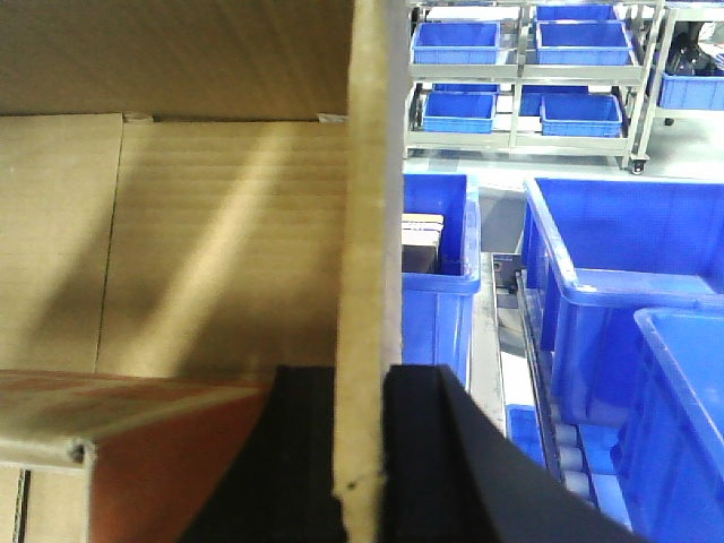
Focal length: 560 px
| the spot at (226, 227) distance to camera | 10.9 inches |
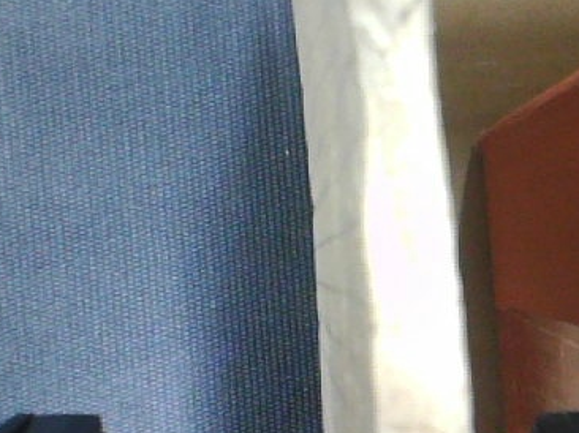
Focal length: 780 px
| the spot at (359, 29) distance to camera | 2.9 inches |
